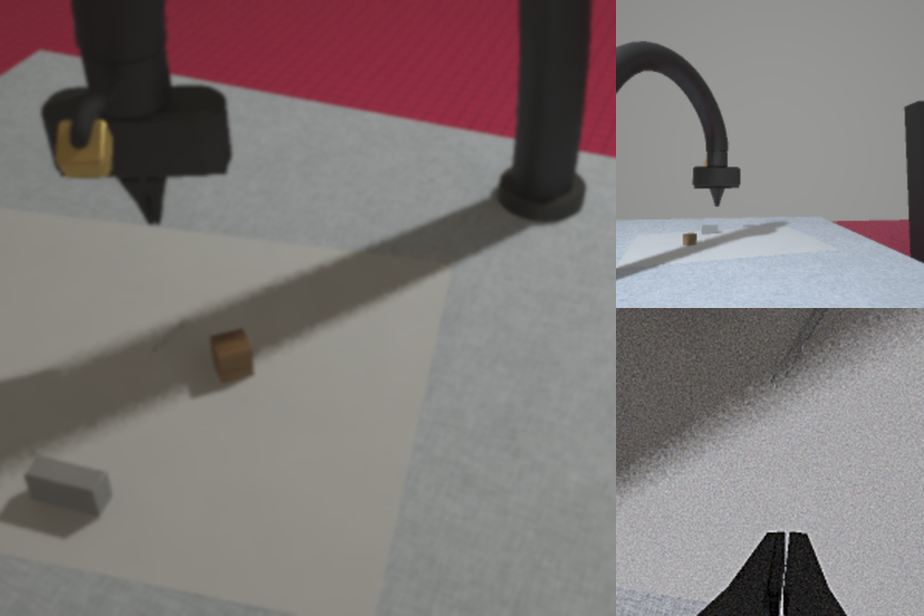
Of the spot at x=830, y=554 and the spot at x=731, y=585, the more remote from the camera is the spot at x=830, y=554.
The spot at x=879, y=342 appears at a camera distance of 23.9 centimetres.
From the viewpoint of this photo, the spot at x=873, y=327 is 23.6 centimetres away.
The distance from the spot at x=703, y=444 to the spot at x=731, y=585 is 15.0 centimetres.
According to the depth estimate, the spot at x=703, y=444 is 27.4 centimetres from the camera.
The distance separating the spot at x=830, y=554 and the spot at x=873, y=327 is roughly 12.1 centimetres.
